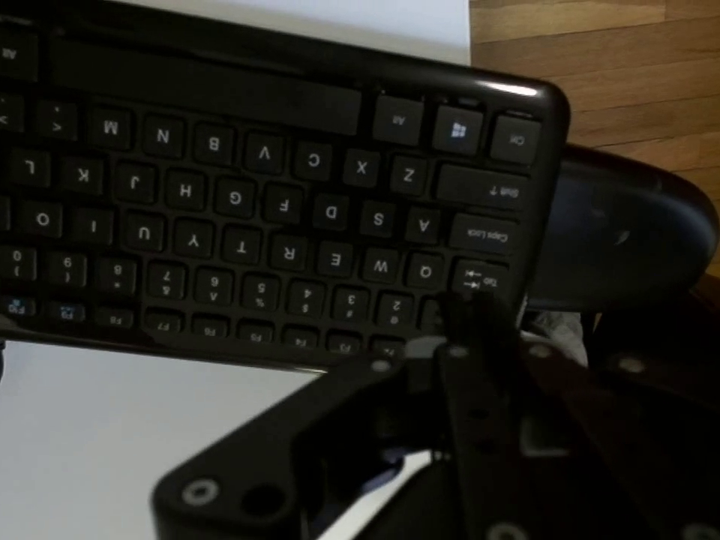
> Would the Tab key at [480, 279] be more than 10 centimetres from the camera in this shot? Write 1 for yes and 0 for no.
1
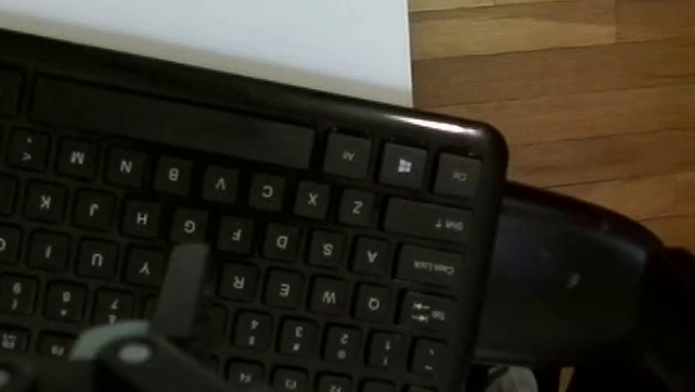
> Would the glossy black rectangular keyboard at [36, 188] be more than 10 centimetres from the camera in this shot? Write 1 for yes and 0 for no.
1
